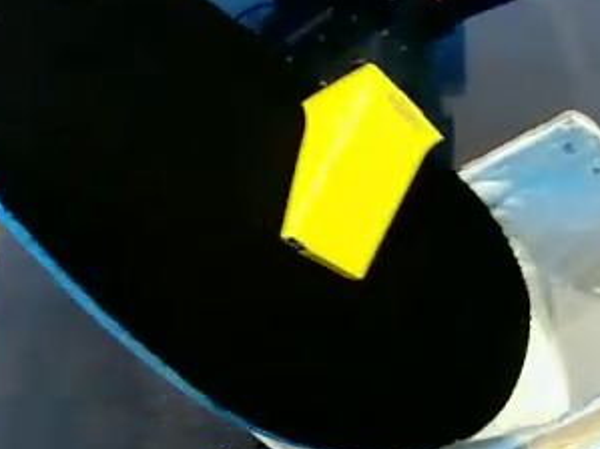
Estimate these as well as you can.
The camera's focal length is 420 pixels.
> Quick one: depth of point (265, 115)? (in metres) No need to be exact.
approx. 0.08 m
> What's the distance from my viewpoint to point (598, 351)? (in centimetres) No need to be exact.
approx. 15 cm
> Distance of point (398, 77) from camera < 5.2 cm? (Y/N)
N
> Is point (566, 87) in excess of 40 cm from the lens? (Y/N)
N
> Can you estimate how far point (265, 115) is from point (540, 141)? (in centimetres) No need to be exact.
approx. 8 cm
